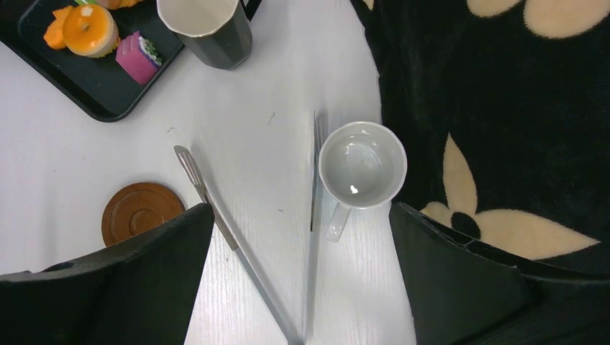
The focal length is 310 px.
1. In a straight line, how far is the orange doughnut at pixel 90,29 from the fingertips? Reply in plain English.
From the fingertips, the distance to the orange doughnut at pixel 90,29 comes to 41.7 centimetres.
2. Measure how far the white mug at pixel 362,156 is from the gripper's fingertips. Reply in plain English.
The white mug at pixel 362,156 is located 25.2 centimetres from the end effector's fingertips.
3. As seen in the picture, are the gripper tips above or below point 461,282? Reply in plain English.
In the picture, the gripper tips are above point 461,282.
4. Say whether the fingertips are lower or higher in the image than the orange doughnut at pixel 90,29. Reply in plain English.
The fingertips are lower in the image.
